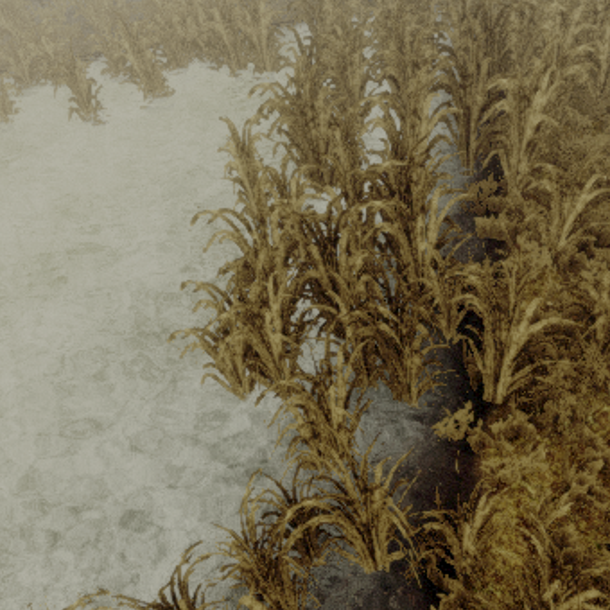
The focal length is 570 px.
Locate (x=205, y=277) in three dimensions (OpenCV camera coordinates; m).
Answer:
(-1.30, -0.39, 7.36)

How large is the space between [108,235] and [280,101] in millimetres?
3395

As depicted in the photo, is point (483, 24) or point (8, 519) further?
point (483, 24)

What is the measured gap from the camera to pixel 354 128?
6.96 m

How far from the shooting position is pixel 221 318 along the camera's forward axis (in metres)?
4.62

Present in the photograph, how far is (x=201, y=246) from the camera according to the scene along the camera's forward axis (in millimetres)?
7780

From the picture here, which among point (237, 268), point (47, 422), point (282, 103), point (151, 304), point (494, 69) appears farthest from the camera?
point (494, 69)

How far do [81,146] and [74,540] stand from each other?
725 centimetres

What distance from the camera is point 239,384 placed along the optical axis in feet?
18.7

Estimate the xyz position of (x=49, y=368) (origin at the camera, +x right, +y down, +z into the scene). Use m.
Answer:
(-3.03, 0.72, 6.75)

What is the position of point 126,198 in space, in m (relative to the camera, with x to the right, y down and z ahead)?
(-2.87, -1.73, 8.87)

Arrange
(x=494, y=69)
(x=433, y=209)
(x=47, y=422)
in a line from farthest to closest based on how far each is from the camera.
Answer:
1. (x=494, y=69)
2. (x=47, y=422)
3. (x=433, y=209)

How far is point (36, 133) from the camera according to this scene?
34.6 ft

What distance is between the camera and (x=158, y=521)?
17.5ft

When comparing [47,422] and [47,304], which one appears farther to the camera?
[47,304]

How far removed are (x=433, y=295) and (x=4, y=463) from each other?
4630 millimetres

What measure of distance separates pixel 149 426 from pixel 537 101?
5369 mm

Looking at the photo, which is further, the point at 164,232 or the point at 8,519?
the point at 164,232

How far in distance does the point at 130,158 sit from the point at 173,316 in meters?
4.10

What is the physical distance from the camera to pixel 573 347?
539 cm

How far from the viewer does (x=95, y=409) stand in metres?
6.25

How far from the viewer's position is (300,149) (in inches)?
285

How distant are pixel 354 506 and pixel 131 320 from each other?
4119mm
